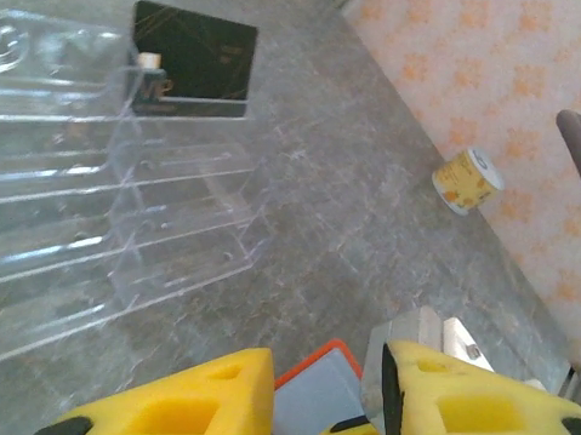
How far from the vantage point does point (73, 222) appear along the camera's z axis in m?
0.26

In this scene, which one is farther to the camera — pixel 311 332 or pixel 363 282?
pixel 363 282

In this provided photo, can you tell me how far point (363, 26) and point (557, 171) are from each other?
1.379 ft

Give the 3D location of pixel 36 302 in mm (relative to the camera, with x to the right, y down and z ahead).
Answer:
(-118, 39, 231)

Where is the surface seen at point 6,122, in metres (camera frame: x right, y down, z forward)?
(-0.115, -0.039, 0.198)

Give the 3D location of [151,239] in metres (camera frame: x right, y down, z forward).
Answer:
(-0.082, 0.013, 0.290)

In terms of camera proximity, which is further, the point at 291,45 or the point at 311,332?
the point at 291,45

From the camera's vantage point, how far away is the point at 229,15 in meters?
0.52

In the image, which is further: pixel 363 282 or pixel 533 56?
pixel 533 56

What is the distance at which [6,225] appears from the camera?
0.772 ft

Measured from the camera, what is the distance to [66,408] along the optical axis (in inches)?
8.53

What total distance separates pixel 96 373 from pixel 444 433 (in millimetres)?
209

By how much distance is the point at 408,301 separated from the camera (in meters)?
0.44

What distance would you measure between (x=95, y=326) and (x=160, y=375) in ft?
0.13

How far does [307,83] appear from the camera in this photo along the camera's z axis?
55.5 cm

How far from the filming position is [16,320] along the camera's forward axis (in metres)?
0.22

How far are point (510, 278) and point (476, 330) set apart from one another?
17.6cm

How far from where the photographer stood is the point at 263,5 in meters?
0.60

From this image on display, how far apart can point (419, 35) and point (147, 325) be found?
695 mm

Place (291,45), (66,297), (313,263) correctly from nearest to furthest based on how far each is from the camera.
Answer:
(66,297) < (313,263) < (291,45)

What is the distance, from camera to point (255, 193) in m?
0.38

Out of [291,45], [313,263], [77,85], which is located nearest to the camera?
[77,85]

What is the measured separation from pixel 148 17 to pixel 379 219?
319 millimetres
